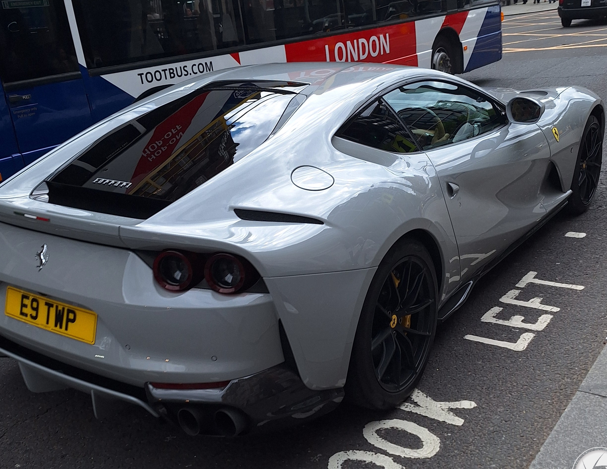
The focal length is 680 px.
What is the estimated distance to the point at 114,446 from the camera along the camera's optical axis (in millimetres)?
2925

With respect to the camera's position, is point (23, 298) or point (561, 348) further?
point (561, 348)

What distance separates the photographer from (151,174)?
2776 millimetres

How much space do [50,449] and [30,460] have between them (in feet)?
0.28

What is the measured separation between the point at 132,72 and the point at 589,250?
417 centimetres

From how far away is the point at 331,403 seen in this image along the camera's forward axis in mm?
2608

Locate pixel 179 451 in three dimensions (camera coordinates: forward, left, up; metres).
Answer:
(2.86, 0.51, -0.89)

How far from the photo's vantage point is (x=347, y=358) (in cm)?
259

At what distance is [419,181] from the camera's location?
9.94 ft

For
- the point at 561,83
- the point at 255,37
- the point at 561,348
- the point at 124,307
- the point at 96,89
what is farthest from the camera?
the point at 561,83

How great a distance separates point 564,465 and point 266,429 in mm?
1108

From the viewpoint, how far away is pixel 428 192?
10.0ft

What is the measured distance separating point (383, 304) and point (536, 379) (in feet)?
2.84

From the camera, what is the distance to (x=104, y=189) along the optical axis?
109 inches

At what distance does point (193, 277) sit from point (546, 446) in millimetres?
1496

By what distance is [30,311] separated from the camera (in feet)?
8.85

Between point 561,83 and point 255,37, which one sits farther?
point 561,83

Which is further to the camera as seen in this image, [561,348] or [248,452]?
[561,348]

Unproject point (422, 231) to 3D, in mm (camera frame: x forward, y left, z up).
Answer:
(3008, -526, 11)

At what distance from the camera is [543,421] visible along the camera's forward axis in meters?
2.80

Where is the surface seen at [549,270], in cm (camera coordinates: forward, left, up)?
(424, -154, -23)

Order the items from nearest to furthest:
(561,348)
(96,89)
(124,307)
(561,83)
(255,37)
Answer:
(124,307) → (561,348) → (96,89) → (255,37) → (561,83)

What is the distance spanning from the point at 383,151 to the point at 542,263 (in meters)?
1.83
